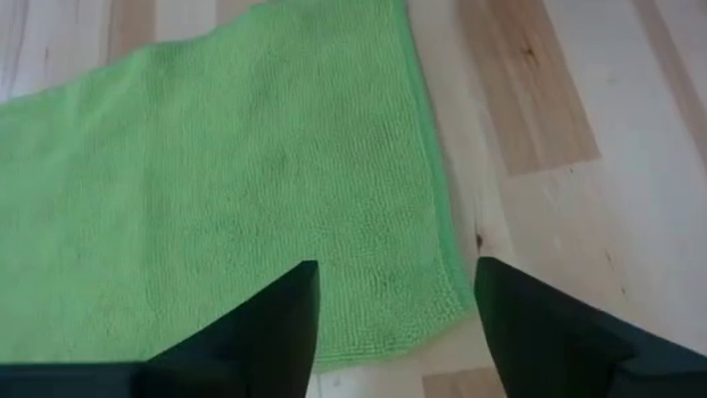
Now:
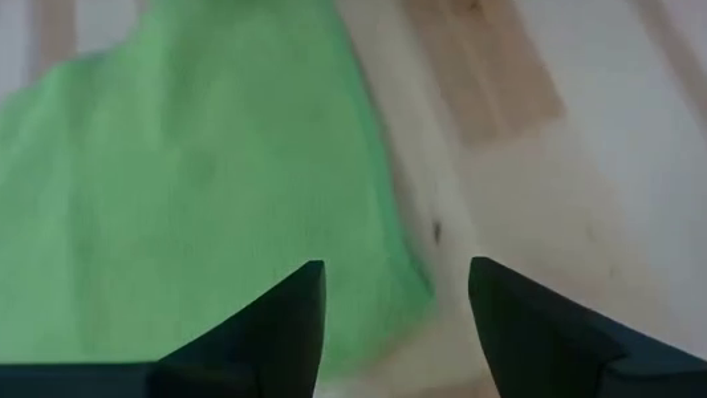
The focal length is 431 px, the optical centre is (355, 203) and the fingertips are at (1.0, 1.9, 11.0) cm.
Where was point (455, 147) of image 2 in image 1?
[501, 173]
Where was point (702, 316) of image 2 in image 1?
[694, 336]
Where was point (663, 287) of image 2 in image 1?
[666, 309]
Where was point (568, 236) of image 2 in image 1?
[591, 258]
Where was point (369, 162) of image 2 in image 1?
[427, 176]
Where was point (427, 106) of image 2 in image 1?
[481, 134]
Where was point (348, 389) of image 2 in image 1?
[391, 373]
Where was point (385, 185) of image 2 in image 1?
[438, 197]
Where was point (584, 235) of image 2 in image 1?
[604, 259]
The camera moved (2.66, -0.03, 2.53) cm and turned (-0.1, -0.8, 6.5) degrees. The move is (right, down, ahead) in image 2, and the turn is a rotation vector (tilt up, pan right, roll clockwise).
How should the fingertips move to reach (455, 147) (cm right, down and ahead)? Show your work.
Same point in image 1: (501, 173)
Lens distortion: small
Without the rotation = (501, 173) rotated by (0.1, 0.8, -6.5) degrees = (503, 155)
Parallax in x = 503 - 455 = 48 px
Pixels from centre = 503 - 355 = 148 px
Depth = (focal length * move right - pixels from centre * move ahead) / parallax = (431 * 2.66 - 148 * 2.53) / 48 = (1146.46 - 374.44) / 48 = 772.02 / 48 = 16.1 cm
Right of the camera = (x - centre x) * depth / focal length = (455 - 355) * 16.1 / 431 = 3.7 cm
Down from the camera = (y - centre y) * depth / focal length = (147 - 203) * 16.1 / 431 = -2.1 cm
From the fingertips = (right, down, depth) - fingertips = (3.7, -2.1, 16.1) - (1.0, 1.9, 11.0) = (2.7, -4.0, 5.1) cm
Between the fingers? no
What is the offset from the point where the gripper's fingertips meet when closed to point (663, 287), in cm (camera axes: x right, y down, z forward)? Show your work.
Same point in image 1: (666, 309)
Lens distortion: small, but the shift is too small to rely on once the turn is undone
Depth by eye ~ 12.4 cm
Right of the camera = (x - centre x) * depth / focal length = (663 - 355) * 12.4 / 431 = 8.9 cm
Down from the camera = (y - centre y) * depth / focal length = (287 - 203) * 12.4 / 431 = 2.4 cm
From the fingertips = (right, down, depth) - fingertips = (8.9, 2.4, 12.4) - (1.0, 1.9, 11.0) = (7.9, 0.5, 1.4) cm
Between the fingers? no
